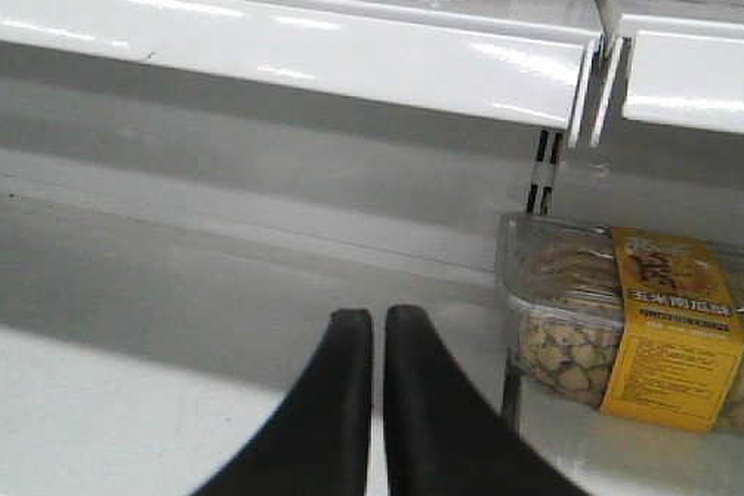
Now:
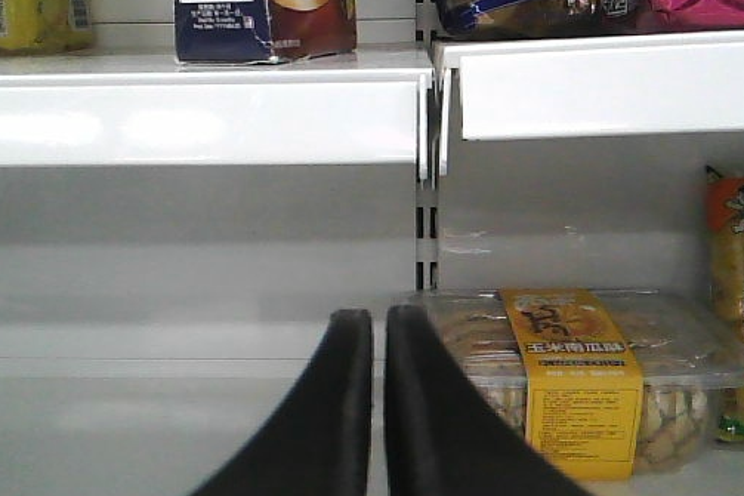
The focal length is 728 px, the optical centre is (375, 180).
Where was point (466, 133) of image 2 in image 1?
[627, 112]
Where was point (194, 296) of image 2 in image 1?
[312, 178]
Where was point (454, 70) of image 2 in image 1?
[627, 39]
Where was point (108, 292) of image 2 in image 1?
[235, 160]
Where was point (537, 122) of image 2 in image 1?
[706, 113]
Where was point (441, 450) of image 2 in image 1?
on the gripper
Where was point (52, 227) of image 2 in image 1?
[192, 91]
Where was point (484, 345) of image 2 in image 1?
[585, 282]
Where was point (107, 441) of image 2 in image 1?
[221, 296]
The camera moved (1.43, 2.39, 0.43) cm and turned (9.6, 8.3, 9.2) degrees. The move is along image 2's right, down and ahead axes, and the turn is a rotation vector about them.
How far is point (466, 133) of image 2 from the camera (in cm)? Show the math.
Match in image 1: (627, 112)
Lens distortion: small
Without the rotation = (627, 112) rotated by (-9.6, -8.3, -9.2) degrees = (509, 205)
Disparity in y = 205 − 133 = 72 px
Pixels from centre = 205 − 180 = 25 px
Depth = (focal length × move down − pixels from centre × move ahead) / disparity = (728 × 2.39 − 25 × 0.43) / 72 = (1739.92 − 10.75) / 72 = 1729.17 / 72 = 24.0 cm
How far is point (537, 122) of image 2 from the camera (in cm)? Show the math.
Match in image 1: (706, 113)
Lens distortion: small
Without the rotation = (706, 113) rotated by (-9.6, -8.3, -9.2) degrees = (580, 194)
Disparity in y = 194 − 122 = 72 px
Pixels from centre = 194 − 180 = 14 px
Depth = (focal length × move down − pixels from centre × move ahead) / disparity = (728 × 2.39 − 14 × 0.43) / 72 = (1739.92 − 6.02) / 72 = 1733.9 / 72 = 24.1 cm
